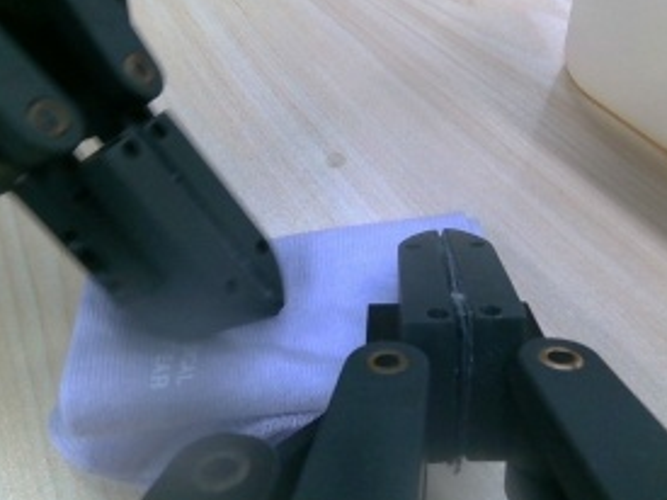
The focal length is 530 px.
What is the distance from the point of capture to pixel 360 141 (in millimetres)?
169

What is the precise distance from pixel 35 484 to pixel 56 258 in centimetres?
6.2

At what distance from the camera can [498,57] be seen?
0.18 metres

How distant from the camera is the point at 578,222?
14.1 cm

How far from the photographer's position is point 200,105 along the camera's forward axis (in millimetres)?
188

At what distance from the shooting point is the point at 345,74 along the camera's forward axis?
18.8cm

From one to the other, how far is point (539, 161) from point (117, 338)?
0.12 meters

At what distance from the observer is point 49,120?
7.7 centimetres

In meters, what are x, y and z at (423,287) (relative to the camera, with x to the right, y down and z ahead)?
(0.014, 0.006, 0.078)

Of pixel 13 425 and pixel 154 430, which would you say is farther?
pixel 13 425

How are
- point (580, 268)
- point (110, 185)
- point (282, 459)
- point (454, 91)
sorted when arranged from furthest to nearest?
point (454, 91) → point (580, 268) → point (110, 185) → point (282, 459)

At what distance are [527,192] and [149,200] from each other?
0.11m

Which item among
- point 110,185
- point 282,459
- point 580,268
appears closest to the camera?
point 282,459

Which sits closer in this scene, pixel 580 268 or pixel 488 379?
pixel 488 379

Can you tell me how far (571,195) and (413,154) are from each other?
1.92 inches

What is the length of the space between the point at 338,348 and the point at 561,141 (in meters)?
0.11

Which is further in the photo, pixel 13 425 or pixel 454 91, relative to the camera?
pixel 454 91

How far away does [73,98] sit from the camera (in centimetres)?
9.4

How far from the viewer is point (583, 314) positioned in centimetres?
12.6

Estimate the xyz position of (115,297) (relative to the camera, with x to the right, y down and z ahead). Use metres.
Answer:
(-0.037, 0.008, 0.096)

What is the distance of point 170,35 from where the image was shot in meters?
0.21

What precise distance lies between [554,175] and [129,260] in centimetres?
11.8

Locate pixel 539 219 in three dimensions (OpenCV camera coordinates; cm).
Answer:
(5.8, -0.9, 14.3)
